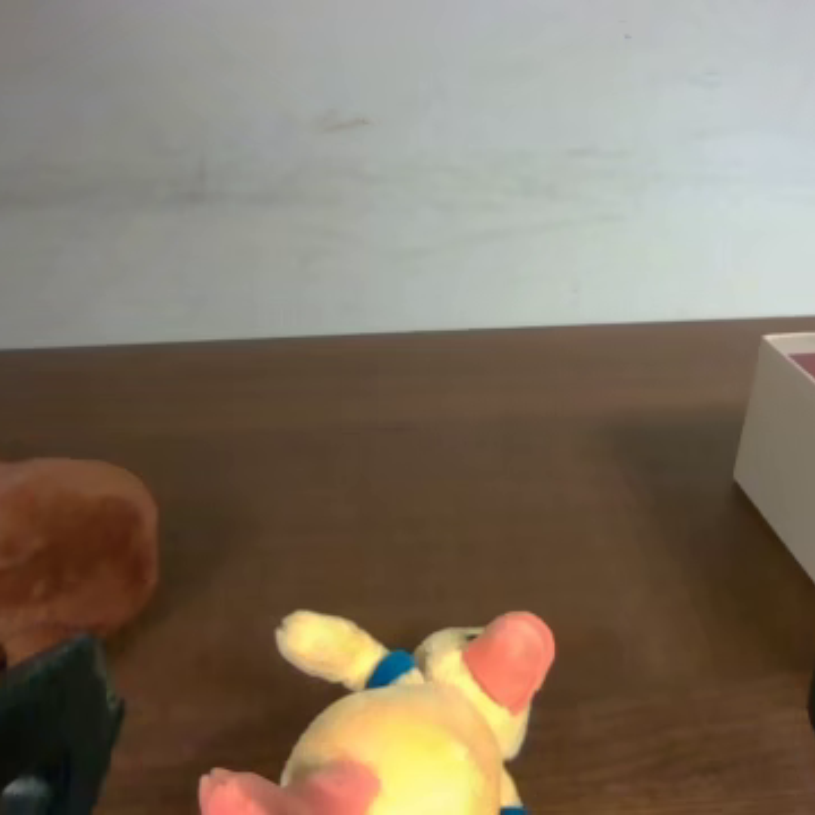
You're trying to reach the plush @ (32,530). Move left or right?

left

How far forward until the jaws are level with the plush @ (32,530)?

~17 centimetres

